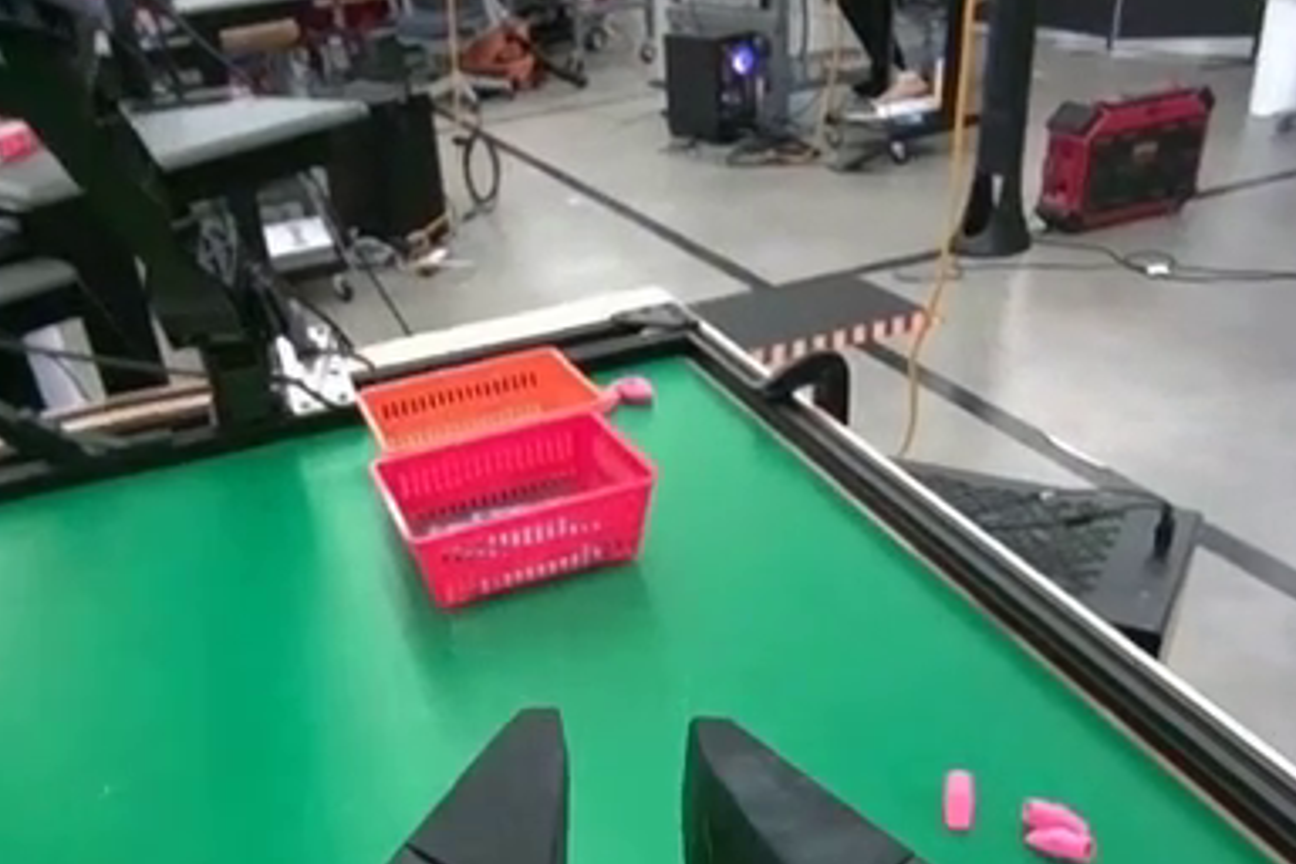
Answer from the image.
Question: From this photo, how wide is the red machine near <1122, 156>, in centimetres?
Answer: Just about 49.9 cm.

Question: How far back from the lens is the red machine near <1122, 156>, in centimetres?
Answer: Approximately 339.4 cm.

